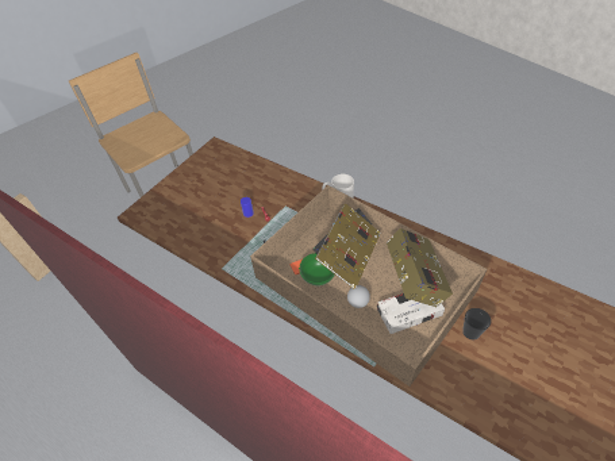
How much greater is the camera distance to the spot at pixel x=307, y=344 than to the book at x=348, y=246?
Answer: Close to 0.89 meters.
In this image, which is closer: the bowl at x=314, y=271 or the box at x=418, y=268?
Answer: Going with the box.
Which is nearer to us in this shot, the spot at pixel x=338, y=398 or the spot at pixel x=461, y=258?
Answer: The spot at pixel x=461, y=258, it seems.
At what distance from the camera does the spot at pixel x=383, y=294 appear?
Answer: Maybe 1.44 meters.
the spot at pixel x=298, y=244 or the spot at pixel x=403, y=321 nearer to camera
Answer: The spot at pixel x=403, y=321 sits closer.
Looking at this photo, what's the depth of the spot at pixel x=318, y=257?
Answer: 1.34 meters or so.
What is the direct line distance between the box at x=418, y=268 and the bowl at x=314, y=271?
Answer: The distance is about 0.38 meters.
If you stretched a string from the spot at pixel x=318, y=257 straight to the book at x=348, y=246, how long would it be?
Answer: roughly 0.12 meters
